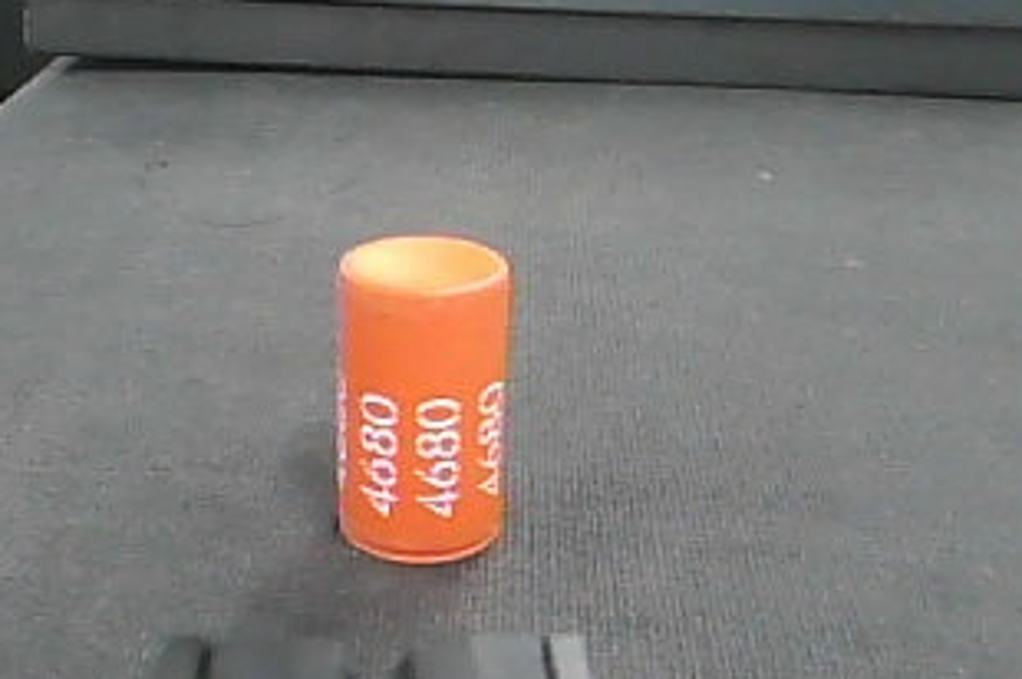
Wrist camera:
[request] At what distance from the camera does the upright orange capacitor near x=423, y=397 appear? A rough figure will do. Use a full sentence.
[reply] Relative to the camera, the upright orange capacitor near x=423, y=397 sits at a depth of 42 centimeters.
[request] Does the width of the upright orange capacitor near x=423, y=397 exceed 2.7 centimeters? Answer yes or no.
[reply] yes
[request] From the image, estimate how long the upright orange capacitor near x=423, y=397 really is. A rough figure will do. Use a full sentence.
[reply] The maximum extent of the upright orange capacitor near x=423, y=397 is roughly 9 centimeters.
